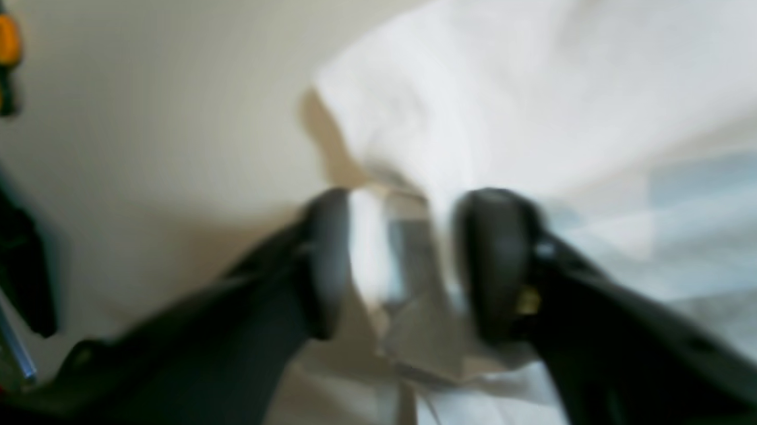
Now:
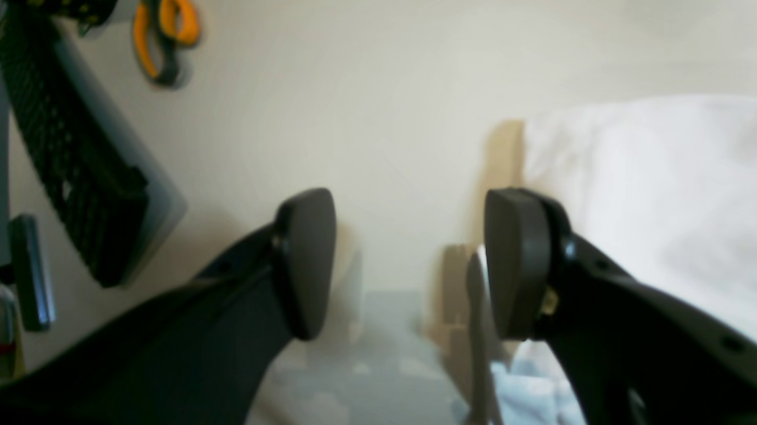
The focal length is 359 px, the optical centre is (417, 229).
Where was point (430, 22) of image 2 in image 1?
out of view
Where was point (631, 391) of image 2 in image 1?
on the gripper
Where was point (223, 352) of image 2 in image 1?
on the gripper
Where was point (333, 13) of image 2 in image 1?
out of view
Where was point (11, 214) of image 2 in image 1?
out of view
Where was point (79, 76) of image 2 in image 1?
out of view
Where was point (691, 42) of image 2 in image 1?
out of view
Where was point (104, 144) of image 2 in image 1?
out of view
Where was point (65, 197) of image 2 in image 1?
out of view
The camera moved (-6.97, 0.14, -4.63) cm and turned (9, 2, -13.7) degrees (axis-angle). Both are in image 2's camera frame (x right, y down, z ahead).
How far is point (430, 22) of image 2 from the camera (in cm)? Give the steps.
In image 1: out of view, so can't triangulate
Estimated depth ~ 22.0 cm
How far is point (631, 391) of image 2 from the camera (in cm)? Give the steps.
In image 1: it moves with the camera, so can't triangulate
Estimated depth ~ 6.9 cm
